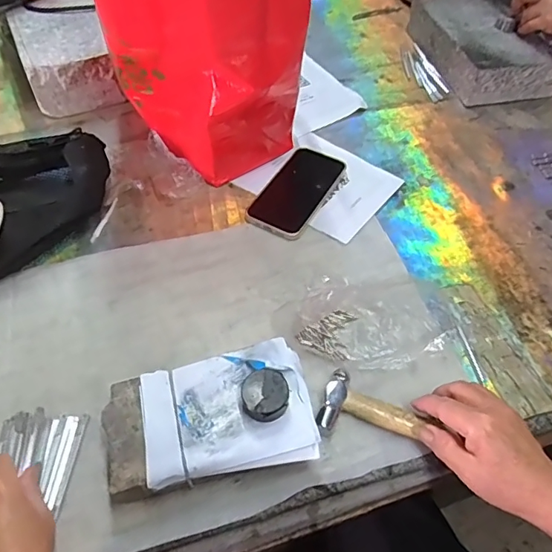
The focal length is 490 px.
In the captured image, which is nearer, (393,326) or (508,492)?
(508,492)

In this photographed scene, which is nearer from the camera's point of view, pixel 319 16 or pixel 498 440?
pixel 498 440

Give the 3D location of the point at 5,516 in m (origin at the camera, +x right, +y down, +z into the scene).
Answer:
(-0.178, 0.158, 0.328)

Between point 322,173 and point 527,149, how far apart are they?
0.980 feet

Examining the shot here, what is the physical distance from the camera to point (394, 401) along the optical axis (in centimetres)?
45.7

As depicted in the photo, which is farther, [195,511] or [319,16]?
[319,16]

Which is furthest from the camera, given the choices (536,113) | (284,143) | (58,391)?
(536,113)

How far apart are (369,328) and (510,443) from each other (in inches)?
6.87

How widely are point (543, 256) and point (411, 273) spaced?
16.6 cm

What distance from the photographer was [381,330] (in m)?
0.500

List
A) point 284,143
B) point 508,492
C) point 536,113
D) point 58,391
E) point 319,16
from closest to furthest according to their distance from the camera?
point 508,492, point 58,391, point 284,143, point 536,113, point 319,16

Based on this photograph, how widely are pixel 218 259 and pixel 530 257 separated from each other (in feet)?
1.176

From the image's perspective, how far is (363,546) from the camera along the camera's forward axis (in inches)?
18.64

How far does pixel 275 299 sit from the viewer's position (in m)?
0.517

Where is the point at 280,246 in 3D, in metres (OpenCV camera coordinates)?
(0.005, -0.034, 0.558)

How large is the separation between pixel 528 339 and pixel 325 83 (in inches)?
18.08

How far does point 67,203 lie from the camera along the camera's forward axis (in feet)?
1.833

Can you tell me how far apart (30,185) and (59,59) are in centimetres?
17.6

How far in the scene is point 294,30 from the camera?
508 mm

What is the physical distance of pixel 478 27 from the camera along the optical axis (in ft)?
2.448

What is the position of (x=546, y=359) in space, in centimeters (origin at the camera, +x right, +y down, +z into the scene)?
(26.8, 8.3, 48.5)

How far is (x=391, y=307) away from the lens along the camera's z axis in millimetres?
510

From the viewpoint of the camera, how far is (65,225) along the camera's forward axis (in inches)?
21.80
